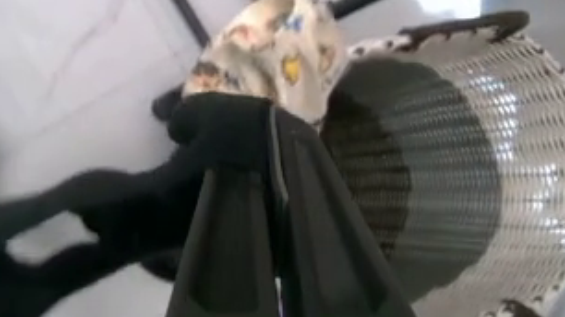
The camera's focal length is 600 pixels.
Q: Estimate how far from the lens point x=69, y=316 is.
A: 848 millimetres.
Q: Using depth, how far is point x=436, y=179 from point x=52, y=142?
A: 595 millimetres.
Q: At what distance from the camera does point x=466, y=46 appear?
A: 675 millimetres.
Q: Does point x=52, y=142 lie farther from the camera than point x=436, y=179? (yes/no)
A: No.
